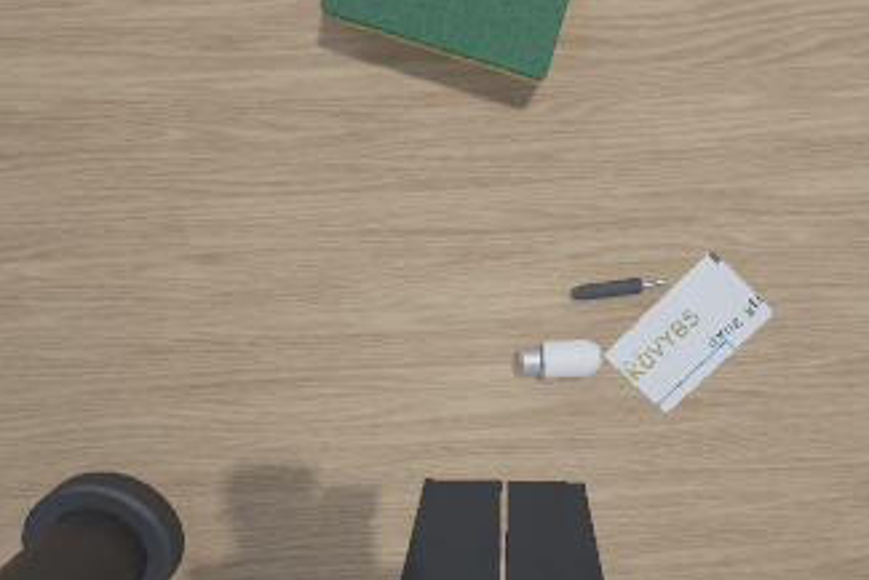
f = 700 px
The plug seen at (613, 287) — how far ahead of the fingertips along the approach axis? Report lengths in cm. Tell me briefly.
28.6 cm or so.
Figure out the distance from the fingertips to the plug seen at (560, 359). Report lengths in cm. Tell me briefly.
Approximately 28.3 cm.
how far do I still have to push forward to be even with the card
Report lengths in cm. Tell me briefly.
Roughly 29.4 cm.
Find: distance between gripper tips and pixel (402, 461). Report lengths in cm. Tell me briefly.
My estimate: 33.1 cm.
Say whether the arm needs to shift left or right to align with the card. Answer in a sentence.
The answer is right.
How far do I shift left or right to line up with the plug seen at (613, 287)? Report lengths in cm. Tell me briefly.
From here, 5.8 cm to the right.
